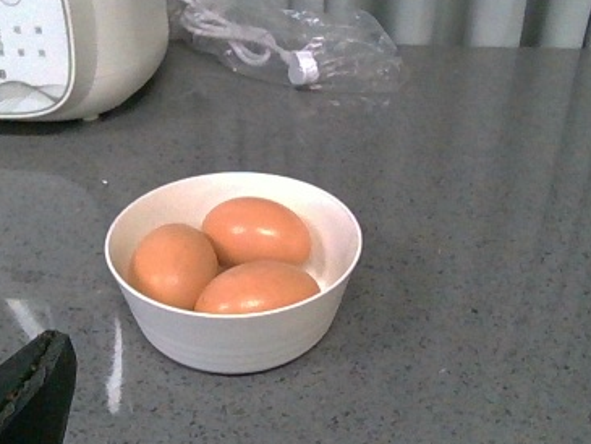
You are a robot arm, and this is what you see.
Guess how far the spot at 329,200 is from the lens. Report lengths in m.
0.330 metres.
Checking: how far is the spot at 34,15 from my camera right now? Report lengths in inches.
17.1 inches.
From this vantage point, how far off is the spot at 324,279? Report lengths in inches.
12.9 inches.
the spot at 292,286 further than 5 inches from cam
Yes.
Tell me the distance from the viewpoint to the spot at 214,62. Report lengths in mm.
654 millimetres.
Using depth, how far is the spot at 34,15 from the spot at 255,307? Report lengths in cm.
29.4 centimetres.
